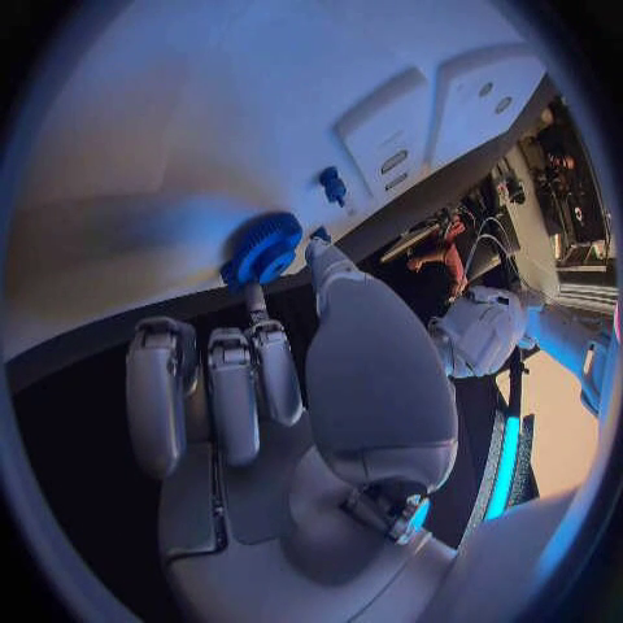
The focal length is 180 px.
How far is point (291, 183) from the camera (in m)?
0.095
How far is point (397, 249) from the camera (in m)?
1.398
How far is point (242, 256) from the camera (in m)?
0.117
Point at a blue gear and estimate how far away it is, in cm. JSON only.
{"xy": [269, 245], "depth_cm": 12.1}
